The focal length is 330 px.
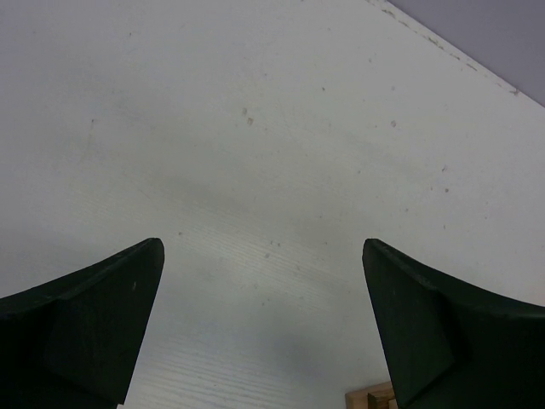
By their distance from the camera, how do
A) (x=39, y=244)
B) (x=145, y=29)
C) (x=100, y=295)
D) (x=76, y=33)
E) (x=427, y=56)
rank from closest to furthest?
(x=100, y=295) < (x=39, y=244) < (x=76, y=33) < (x=145, y=29) < (x=427, y=56)

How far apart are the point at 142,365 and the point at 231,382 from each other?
0.258 ft

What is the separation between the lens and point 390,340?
0.115 metres

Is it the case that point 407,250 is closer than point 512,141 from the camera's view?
Yes

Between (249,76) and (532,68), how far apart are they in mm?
406

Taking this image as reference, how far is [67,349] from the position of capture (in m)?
0.084

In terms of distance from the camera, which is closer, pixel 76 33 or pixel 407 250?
pixel 76 33

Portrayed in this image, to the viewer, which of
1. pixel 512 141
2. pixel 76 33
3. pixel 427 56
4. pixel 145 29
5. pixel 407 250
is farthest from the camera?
pixel 512 141

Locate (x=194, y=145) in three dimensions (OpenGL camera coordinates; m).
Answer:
(-0.080, 0.059, -0.318)

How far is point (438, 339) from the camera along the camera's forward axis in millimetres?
79

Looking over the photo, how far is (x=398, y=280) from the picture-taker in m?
0.106

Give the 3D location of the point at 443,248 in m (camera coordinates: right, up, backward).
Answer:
(0.202, -0.050, -0.404)

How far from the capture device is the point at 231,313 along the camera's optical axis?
30.7cm

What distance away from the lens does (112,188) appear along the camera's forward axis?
0.288 metres

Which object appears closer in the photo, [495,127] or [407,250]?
[407,250]

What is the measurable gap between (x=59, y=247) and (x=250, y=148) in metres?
0.190

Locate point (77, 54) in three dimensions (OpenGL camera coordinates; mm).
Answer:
(-180, 137, -294)

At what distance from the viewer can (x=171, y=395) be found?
0.916 ft

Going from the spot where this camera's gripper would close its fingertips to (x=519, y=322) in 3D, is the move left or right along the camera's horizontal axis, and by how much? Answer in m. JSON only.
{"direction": "right", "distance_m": 0.047}

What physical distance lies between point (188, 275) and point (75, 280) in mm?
207

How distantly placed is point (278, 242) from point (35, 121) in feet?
0.779

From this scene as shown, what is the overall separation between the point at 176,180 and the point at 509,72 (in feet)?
1.619

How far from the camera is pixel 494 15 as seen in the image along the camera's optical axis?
40.9 cm

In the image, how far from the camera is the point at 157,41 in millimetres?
321

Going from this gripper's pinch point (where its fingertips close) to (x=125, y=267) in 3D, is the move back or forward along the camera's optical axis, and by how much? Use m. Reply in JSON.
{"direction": "back", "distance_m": 0.033}

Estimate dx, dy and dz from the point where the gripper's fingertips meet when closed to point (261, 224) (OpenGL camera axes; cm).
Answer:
(-0.9, 0.7, -18.1)

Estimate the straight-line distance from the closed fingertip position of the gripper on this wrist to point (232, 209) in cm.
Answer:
17.9
